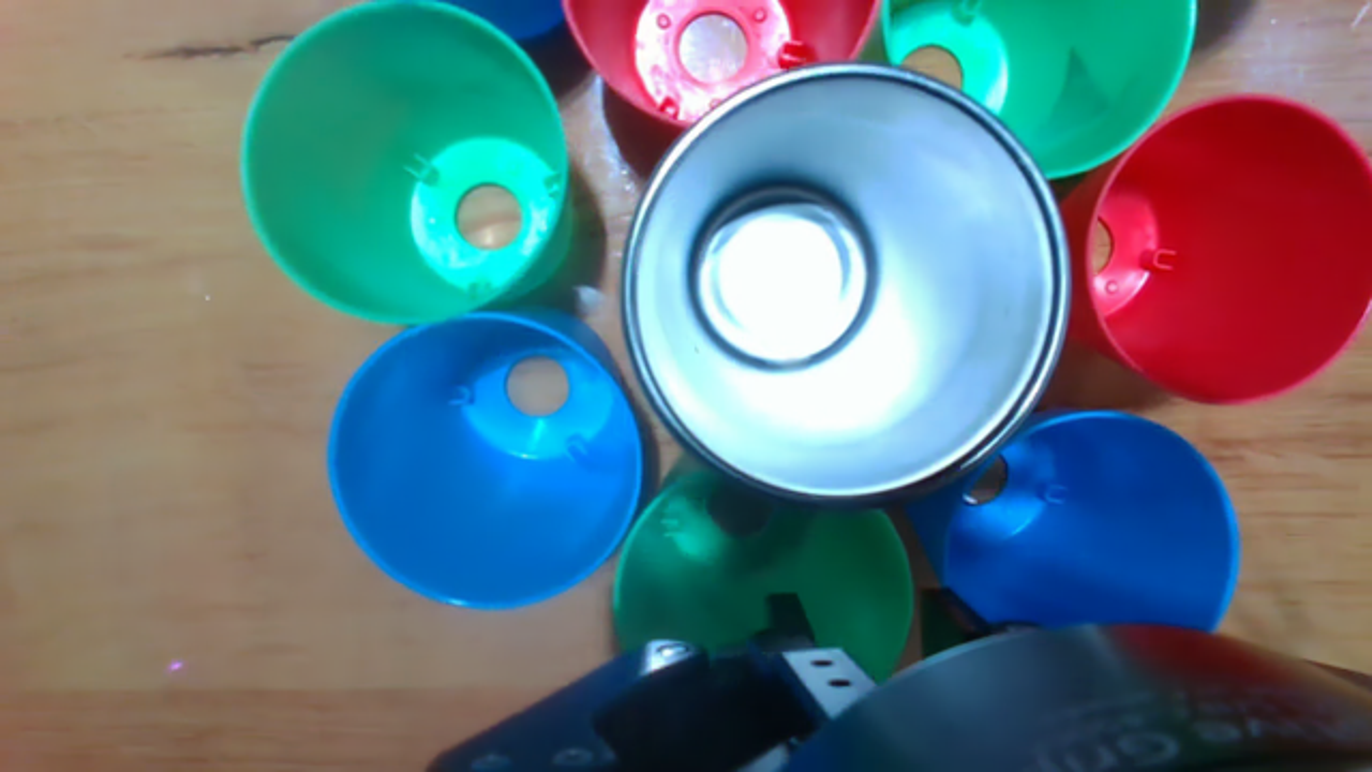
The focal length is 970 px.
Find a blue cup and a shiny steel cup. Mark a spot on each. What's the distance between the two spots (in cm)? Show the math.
Blue cup: at (483, 490), depth ≈ 30.5 cm
Shiny steel cup: at (845, 256), depth ≈ 32.6 cm
Offset in the image plane ≈ 14.0 cm
Depth offset = 32.6 − 30.5 = 2.1 cm
Distance = √(offset in the image plane² + depth offset²) = √(14.0² + 2.1²) = 14.2 cm
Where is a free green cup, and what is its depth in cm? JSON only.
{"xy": [725, 547], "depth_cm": 34.0}
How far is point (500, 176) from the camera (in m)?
0.320
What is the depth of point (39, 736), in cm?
34.4
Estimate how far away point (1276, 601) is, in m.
0.351
